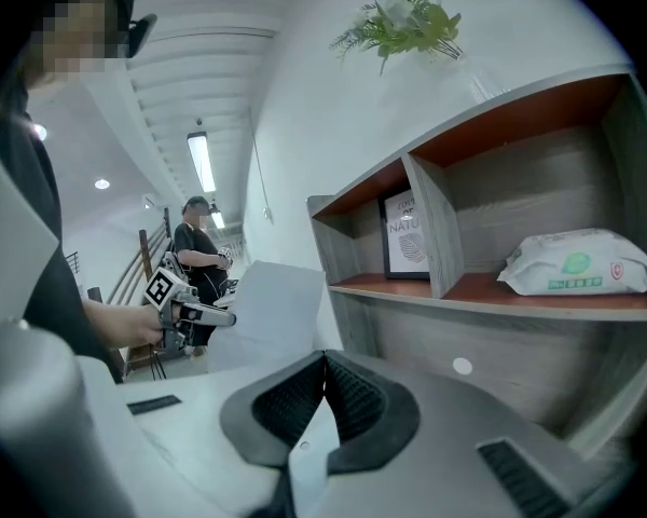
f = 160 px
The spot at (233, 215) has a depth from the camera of 149 inches.
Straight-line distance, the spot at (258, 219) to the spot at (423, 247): 77 inches.
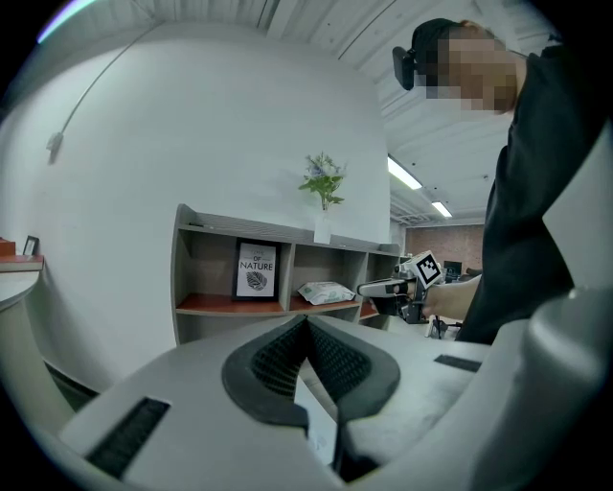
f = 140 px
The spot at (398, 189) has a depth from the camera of 119 inches.
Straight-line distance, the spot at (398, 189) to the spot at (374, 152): 117 inches.
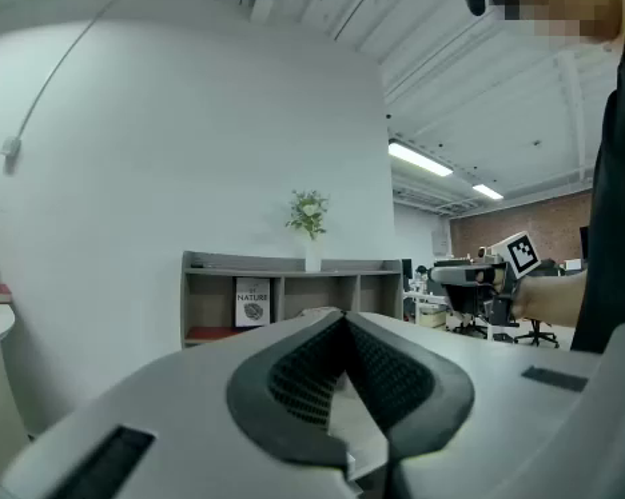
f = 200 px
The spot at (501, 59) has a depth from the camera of 30 inches.
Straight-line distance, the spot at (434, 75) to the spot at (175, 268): 92 inches.
